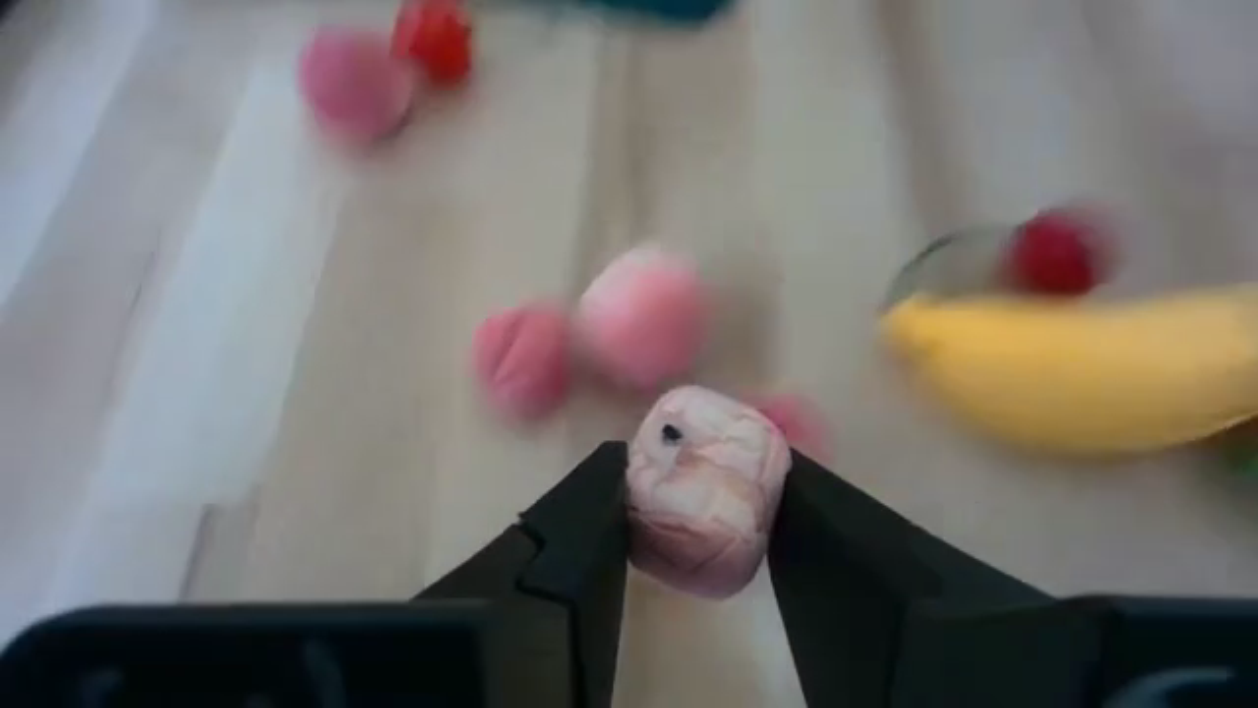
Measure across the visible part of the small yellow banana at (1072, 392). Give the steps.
Physical span: about 3.7 cm
Opposite edges: (1069, 301), (1074, 452)
Apparent span = sqrt((1074 - 1069)^2 + (452 - 301)^2) = 151 px
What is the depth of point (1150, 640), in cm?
3.5
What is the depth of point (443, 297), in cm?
18.3
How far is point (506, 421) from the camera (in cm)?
16.7
